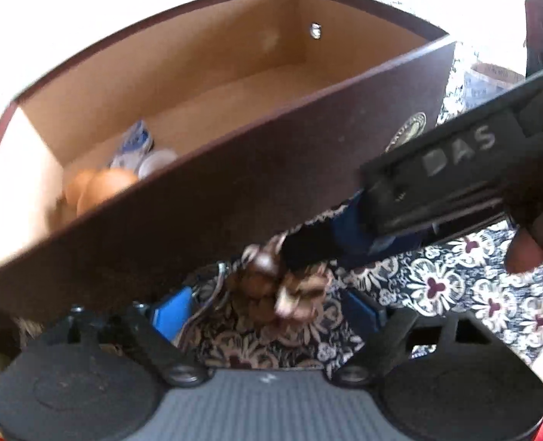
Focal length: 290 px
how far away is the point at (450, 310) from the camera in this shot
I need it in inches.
approximately 5.8 inches
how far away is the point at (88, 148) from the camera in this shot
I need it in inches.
approximately 10.1 inches
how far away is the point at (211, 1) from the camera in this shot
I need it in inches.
approximately 8.1 inches
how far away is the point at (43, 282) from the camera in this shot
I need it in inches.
approximately 3.6 inches
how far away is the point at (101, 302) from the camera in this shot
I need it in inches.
approximately 5.2 inches
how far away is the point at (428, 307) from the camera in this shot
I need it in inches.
approximately 5.9 inches
